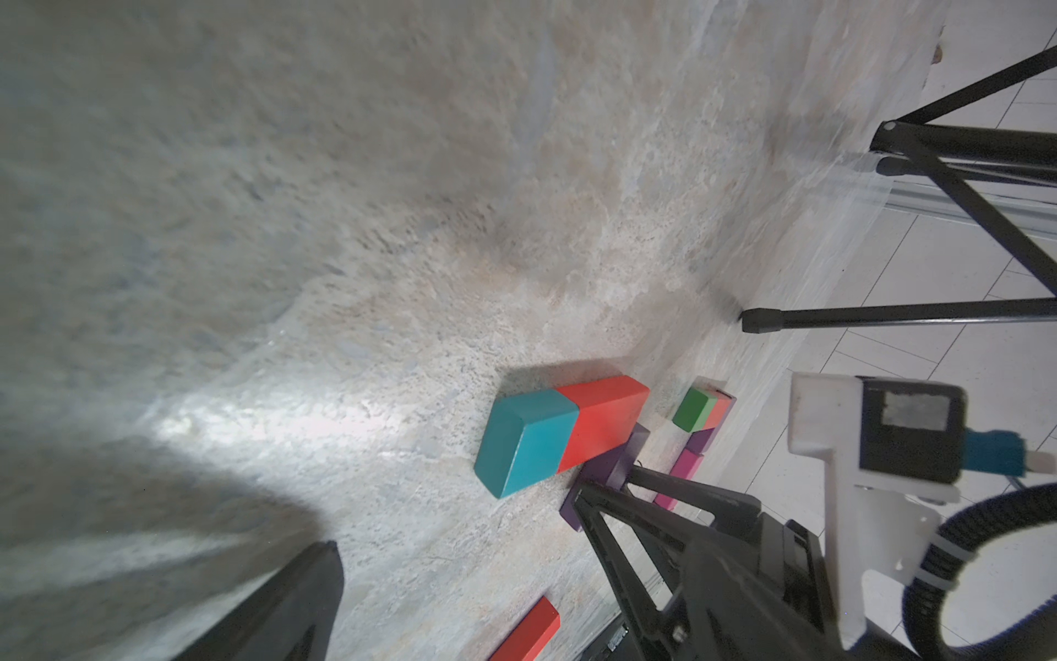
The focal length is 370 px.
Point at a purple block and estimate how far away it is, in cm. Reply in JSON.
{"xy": [607, 469], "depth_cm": 19.0}
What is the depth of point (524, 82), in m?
0.08
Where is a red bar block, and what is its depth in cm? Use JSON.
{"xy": [530, 637], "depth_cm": 23.7}
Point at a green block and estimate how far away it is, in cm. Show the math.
Position in the image: (699, 402)
Edge pixels: (684, 430), (704, 392)
Size in the image = √((704 - 684)² + (430 - 392)²) = 43 px
True size ≈ 3.0 cm
Distance from the camera = focal length × true size / size in the image = 370 × 3.0 / 43 = 25.8 cm
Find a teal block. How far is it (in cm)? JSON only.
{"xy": [530, 421], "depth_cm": 11.4}
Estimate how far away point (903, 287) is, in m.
0.60
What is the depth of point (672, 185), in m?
0.14
